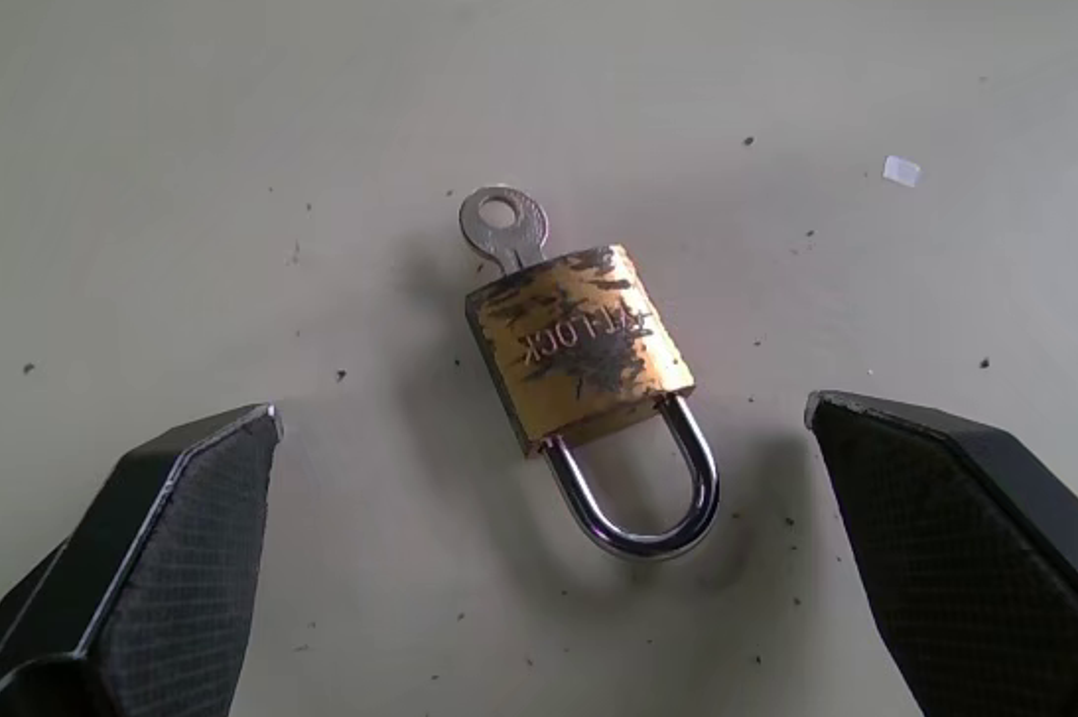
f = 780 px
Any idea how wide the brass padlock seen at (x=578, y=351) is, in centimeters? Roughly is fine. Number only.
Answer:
2
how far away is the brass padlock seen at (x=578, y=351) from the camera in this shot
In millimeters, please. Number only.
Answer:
98
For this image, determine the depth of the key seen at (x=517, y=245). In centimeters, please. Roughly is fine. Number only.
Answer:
11
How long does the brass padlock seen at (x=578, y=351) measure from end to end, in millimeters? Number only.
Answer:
59
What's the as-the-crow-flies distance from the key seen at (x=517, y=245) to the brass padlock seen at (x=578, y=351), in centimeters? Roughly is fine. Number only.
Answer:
2
